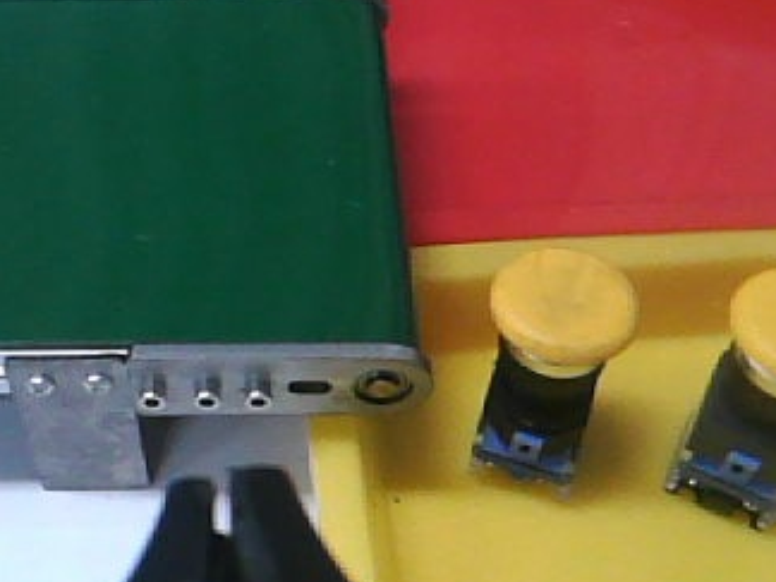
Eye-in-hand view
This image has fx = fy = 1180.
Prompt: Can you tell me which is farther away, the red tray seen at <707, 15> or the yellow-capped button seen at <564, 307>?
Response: The red tray.

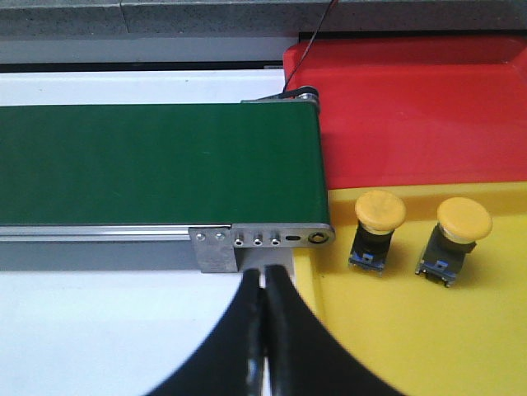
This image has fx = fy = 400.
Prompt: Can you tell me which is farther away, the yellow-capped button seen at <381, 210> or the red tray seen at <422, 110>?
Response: The red tray.

